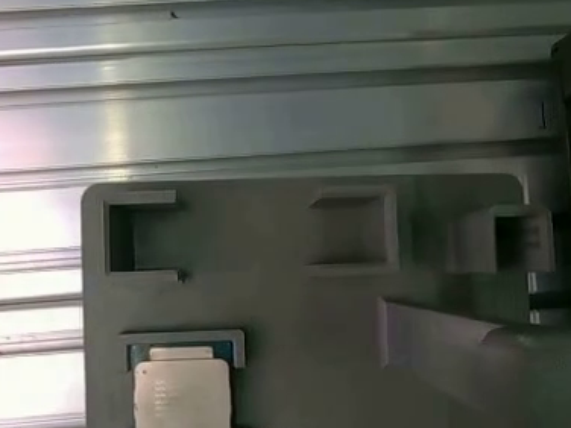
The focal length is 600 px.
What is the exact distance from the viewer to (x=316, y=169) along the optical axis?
0.996ft

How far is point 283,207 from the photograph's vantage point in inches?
11.48

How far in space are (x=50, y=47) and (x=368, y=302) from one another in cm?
19.9

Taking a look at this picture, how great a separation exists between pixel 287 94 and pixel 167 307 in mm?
120

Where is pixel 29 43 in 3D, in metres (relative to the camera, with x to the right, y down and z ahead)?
(-0.126, -0.084, 0.290)

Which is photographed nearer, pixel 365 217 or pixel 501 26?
pixel 365 217

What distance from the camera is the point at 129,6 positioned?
0.975 ft

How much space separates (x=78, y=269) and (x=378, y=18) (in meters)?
0.195

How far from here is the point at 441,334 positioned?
0.712 feet

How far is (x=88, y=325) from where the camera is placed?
277mm

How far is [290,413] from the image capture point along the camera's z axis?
28.6cm

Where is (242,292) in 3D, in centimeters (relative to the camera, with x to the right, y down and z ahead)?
(-2.1, 3.7, 28.7)

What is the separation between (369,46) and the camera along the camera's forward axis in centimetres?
31.0

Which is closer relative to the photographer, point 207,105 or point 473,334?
point 473,334

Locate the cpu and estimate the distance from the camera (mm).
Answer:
[178, 402], 265 mm

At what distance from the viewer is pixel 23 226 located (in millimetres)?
283

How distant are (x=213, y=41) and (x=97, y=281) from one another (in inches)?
5.15

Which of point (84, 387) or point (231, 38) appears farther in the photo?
point (231, 38)
